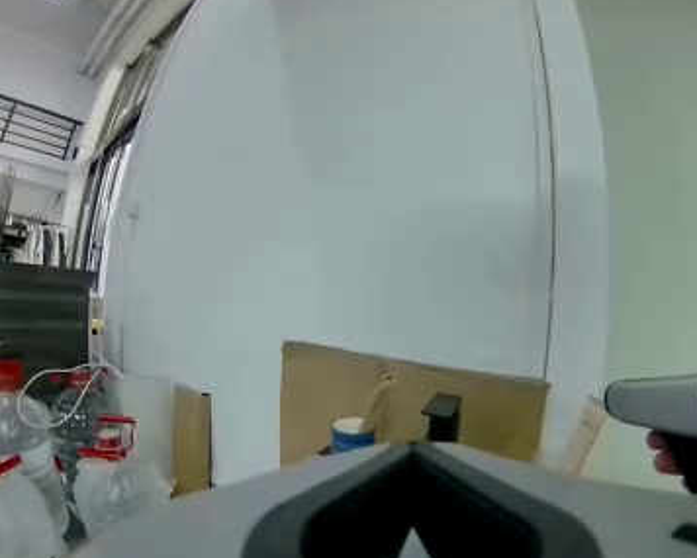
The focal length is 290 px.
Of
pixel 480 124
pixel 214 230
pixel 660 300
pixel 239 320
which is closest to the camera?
pixel 660 300

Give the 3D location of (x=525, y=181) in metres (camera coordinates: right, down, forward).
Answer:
(0.331, -0.196, 0.489)

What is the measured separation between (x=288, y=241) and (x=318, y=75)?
0.536 meters

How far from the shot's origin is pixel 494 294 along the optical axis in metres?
0.500

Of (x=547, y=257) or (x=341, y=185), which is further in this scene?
(x=341, y=185)

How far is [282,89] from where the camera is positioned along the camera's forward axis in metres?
0.927

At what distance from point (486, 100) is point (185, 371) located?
1294 mm

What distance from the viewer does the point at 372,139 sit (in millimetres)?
698

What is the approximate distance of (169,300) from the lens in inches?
46.49

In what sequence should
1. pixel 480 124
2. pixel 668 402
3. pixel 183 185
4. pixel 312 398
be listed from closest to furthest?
pixel 668 402 → pixel 480 124 → pixel 312 398 → pixel 183 185

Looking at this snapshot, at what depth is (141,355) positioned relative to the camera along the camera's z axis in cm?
134.1

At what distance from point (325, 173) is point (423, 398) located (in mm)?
598

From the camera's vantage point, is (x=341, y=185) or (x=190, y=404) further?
(x=190, y=404)

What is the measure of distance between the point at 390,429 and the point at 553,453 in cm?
31.7

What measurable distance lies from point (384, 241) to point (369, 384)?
0.314 m

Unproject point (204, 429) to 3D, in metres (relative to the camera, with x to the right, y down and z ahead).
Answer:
(-0.520, 0.511, 0.936)

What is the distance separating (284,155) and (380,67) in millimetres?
368

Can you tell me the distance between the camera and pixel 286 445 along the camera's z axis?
71.7cm

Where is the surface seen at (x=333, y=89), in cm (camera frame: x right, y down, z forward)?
(-5.9, -55.2, 79.7)

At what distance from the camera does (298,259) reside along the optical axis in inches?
30.79

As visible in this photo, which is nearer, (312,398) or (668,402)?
(668,402)

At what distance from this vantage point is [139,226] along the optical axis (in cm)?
147.0

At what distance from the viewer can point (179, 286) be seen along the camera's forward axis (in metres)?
1.136
